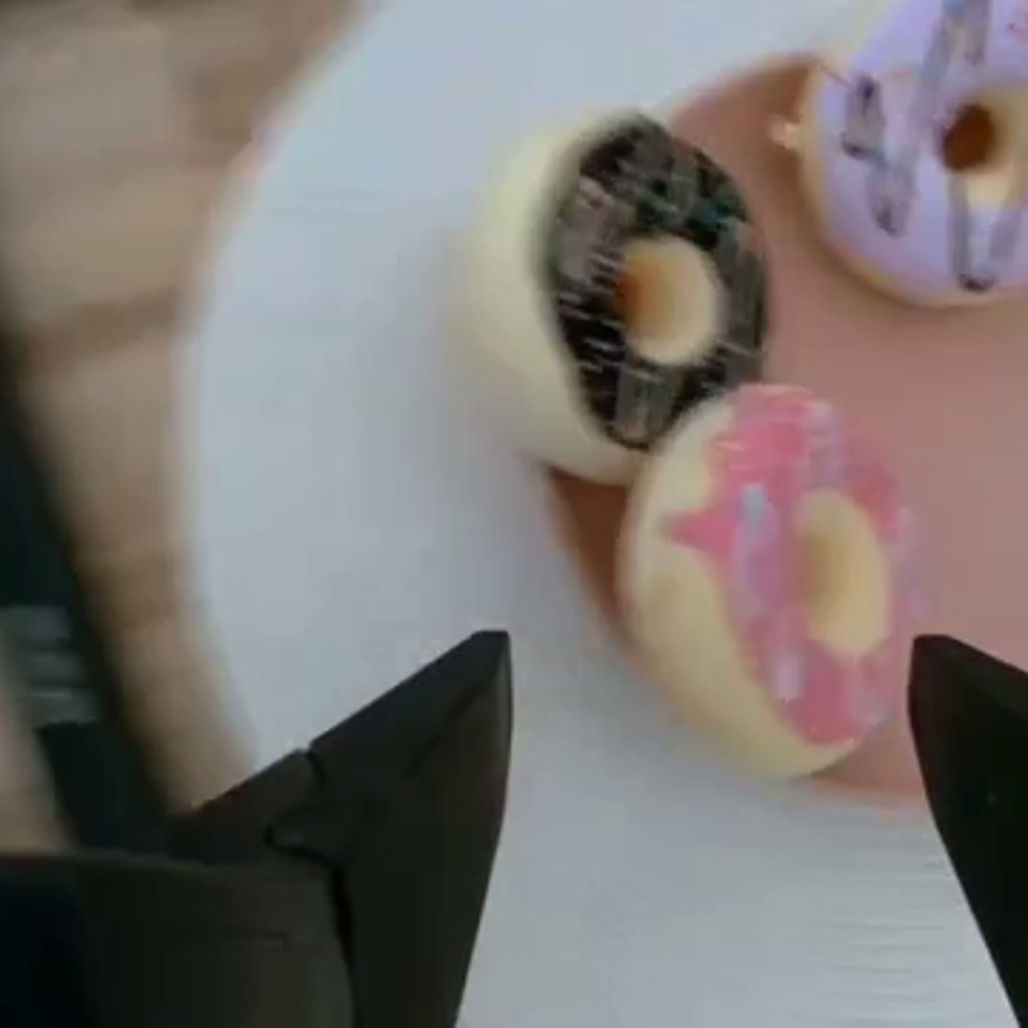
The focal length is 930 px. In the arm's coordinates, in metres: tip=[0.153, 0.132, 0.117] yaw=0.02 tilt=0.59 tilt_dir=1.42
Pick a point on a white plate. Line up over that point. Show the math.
White plate: pixel (718, 900)
Going straight down, the gripper lands at: (617, 716)
Gap right in the image: about 0.025 m
Gap up in the image: about -0.045 m
Image right, in the arm's axes = (cos(yaw), sin(yaw)) = (cos(0.02), sin(0.02)) = (1.000, 0.020)
Image up, in the arm's axes = (-sin(yaw), cos(yaw)) = (-0.020, 1.000)
Move = gap right * image right + gap up * image up = 0.025 * (1.000, 0.020) + (-0.045) * (-0.020, 1.000) = (0.026, -0.044) m
New position = tip + move = (0.153, 0.132) + (0.026, -0.044) = (0.179, 0.088) m
Length of the move = sqrt(0.026^2 + (-0.044)^2) = 0.051 m
Already lined up (within 0.02 m)? 0.051 >= 0.02, so no
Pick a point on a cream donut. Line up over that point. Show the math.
Cream donut: pixel (769, 586)
Going straight down, the gripper lands at: (617, 716)
Gap right in the image: about 0.025 m
Gap up in the image: about 0.024 m
Image right, in the arm's axes = (cos(yaw), sin(yaw)) = (cos(0.02), sin(0.02)) = (1.000, 0.020)
Image up, in the arm's axes = (-sin(yaw), cos(yaw)) = (-0.020, 1.000)
Move = gap right * image right + gap up * image up = 0.025 * (1.000, 0.020) + 0.024 * (-0.020, 1.000) = (0.025, 0.025) m
New position = tip + move = (0.153, 0.132) + (0.025, 0.025) = (0.178, 0.157) m
Length of the move = sqrt(0.025^2 + 0.025^2) = 0.035 m
Already lined up (within 0.02 m)? 0.035 >= 0.02, so no
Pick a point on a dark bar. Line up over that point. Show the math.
Dark bar: pixel (115, 803)
Going straight down, the gripper lands at: (617, 716)
Gap right in the image: about -0.118 m
Gap up in the image: about -0.021 m
Image right, in the arm's axes = (cos(yaw), sin(yaw)) = (cos(0.02), sin(0.02)) = (1.000, 0.020)
Image up, in the arm's axes = (-sin(yaw), cos(yaw)) = (-0.020, 1.000)
Move = gap right * image right + gap up * image up = -0.118 * (1.000, 0.020) + (-0.021) * (-0.020, 1.000) = (-0.118, -0.023) m
New position = tip + move = (0.153, 0.132) + (-0.118, -0.023) = (0.035, 0.109) m
Length of the move = sqrt((-0.118)^2 + (-0.023)^2) = 0.120 m
Already lined up (within 0.02 m)? 0.120 >= 0.02, so no
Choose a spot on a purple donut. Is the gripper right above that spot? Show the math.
Purple donut: pixel (972, 127)
Going straight down, the gripper lands at: (617, 716)
Gap right in the image: about 0.087 m
Gap up in the image: about 0.148 m
Image right, in the arm's axes = (cos(yaw), sin(yaw)) = (cos(0.02), sin(0.02)) = (1.000, 0.020)
Image up, in the arm's axes = (-sin(yaw), cos(yaw)) = (-0.020, 1.000)
Move = gap right * image right + gap up * image up = 0.087 * (1.000, 0.020) + 0.148 * (-0.020, 1.000) = (0.084, 0.150) m
New position = tip + move = (0.153, 0.132) + (0.084, 0.150) = (0.237, 0.282) m
Length of the move = sqrt(0.084^2 + 0.150^2) = 0.172 m
Lined up (within 0.02 m)? 0.172 >= 0.02, so no
